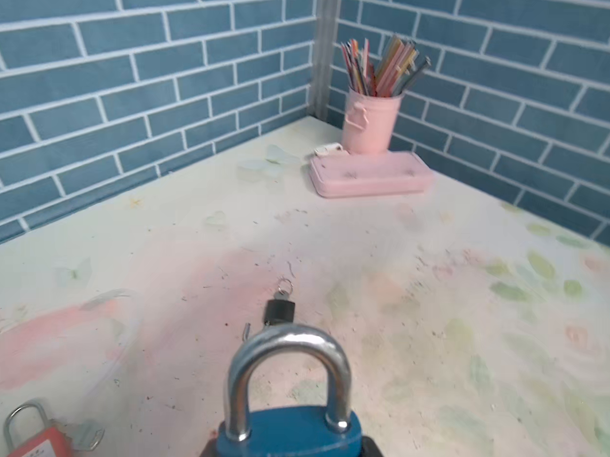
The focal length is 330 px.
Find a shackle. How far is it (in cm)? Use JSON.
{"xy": [278, 339], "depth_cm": 7.9}
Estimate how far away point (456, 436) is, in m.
0.30
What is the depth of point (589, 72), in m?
0.47
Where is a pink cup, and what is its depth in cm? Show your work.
Pixel: (369, 113)
Opposite edges: (344, 120), (393, 126)
Size in pixels = sqrt((393 - 344)^2 + (126 - 120)^2) = 49 px
Physical size ≈ 8.7 cm
Depth = focal length * physical size / size in pixels = 330 * 8.7 / 49 = 58.6 cm
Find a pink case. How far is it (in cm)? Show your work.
Pixel: (388, 173)
Opposite edges: (311, 177), (431, 170)
Size in pixels = sqrt((431 - 311)^2 + (177 - 170)^2) = 120 px
Physical size ≈ 21.1 cm
Depth = focal length * physical size / size in pixels = 330 * 21.1 / 120 = 58.0 cm
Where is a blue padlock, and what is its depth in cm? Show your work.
Pixel: (288, 453)
Opposite edges: (220, 425), (360, 425)
Size in pixels = 360 - 220 = 140 px
Physical size ≈ 3.7 cm
Depth = focal length * physical size / size in pixels = 330 * 3.7 / 140 = 8.7 cm
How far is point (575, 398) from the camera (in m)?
0.33
